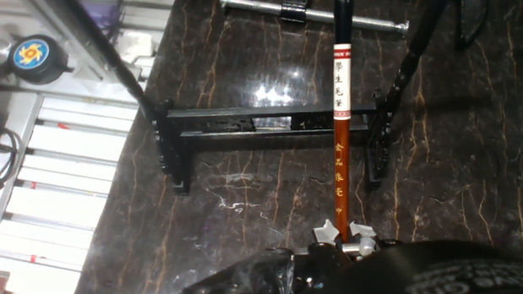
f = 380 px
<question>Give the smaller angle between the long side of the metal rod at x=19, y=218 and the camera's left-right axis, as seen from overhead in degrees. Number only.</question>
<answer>10</answer>
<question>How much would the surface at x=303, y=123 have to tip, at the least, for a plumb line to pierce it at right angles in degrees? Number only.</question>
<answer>88</answer>
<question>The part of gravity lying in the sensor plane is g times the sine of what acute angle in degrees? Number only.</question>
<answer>24</answer>
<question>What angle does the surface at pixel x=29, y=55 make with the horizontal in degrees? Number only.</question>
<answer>4</answer>
